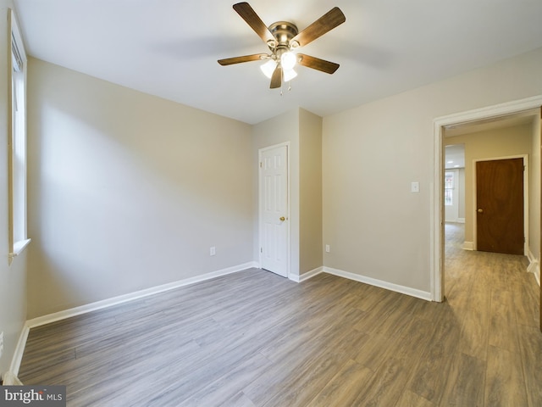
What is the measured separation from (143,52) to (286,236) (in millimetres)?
2745

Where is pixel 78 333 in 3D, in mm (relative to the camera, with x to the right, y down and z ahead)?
(-1780, 1201, 2020)

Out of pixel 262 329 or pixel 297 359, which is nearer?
pixel 297 359

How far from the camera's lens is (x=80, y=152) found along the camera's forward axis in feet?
7.70

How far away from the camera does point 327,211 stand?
3617 mm

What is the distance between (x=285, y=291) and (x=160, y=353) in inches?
62.2

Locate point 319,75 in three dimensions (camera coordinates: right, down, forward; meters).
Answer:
(0.53, -1.39, 2.36)

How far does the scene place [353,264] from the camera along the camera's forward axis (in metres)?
3.32

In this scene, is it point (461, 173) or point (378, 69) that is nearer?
point (378, 69)

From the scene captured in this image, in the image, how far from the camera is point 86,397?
137 cm

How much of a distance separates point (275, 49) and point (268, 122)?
75.6 inches

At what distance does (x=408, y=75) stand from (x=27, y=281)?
4412 millimetres

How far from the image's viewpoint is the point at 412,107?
2.74 meters

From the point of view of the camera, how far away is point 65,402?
1294 millimetres

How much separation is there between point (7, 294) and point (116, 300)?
1326mm

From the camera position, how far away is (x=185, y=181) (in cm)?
314

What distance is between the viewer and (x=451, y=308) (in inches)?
95.3

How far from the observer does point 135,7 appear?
1559mm

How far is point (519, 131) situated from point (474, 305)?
434 centimetres

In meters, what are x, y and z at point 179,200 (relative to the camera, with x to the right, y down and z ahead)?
(-1.30, -0.04, 3.09)

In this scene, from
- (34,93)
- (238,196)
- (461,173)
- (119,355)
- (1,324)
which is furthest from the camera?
(461,173)

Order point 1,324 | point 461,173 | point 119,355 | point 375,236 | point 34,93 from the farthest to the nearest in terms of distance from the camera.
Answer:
point 461,173
point 375,236
point 34,93
point 119,355
point 1,324

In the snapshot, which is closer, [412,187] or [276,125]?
[412,187]
